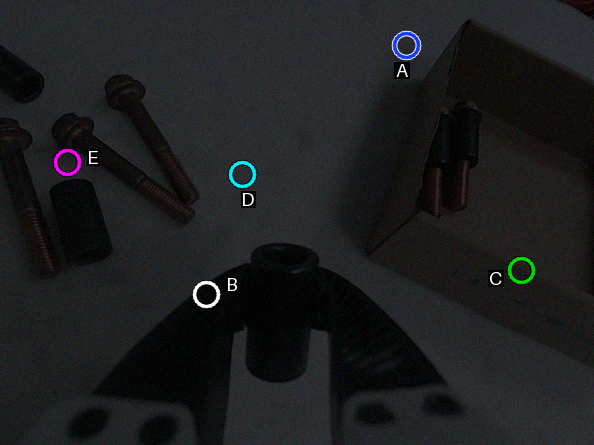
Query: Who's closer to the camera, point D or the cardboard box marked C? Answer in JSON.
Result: {"result": "cardboard box marked C"}
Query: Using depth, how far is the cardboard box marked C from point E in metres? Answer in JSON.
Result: {"result_m": 0.197}
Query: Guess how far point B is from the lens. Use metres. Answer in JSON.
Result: {"result_m": 0.114}
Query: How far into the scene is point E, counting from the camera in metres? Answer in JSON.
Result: {"result_m": 0.195}
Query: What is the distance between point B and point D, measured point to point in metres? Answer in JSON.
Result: {"result_m": 0.104}
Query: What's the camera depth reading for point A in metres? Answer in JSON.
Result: {"result_m": 0.277}
